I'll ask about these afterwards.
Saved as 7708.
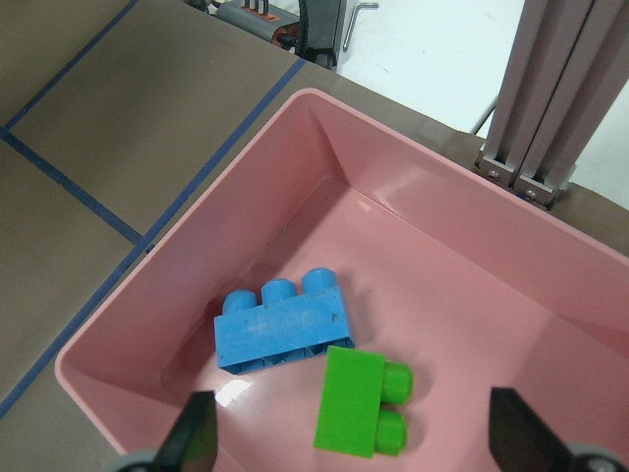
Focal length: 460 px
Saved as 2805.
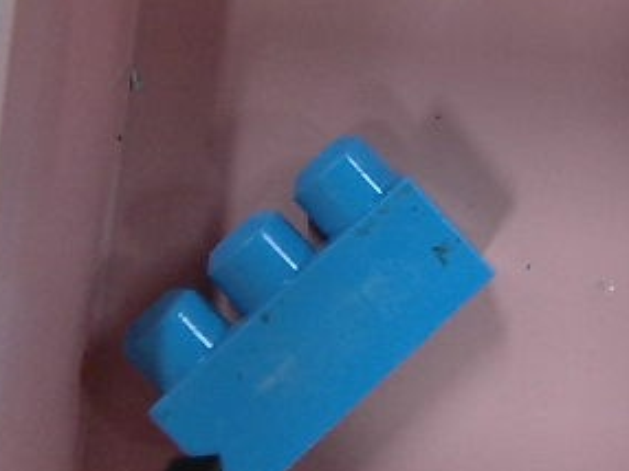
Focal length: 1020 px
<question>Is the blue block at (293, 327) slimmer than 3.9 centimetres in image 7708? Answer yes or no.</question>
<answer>no</answer>
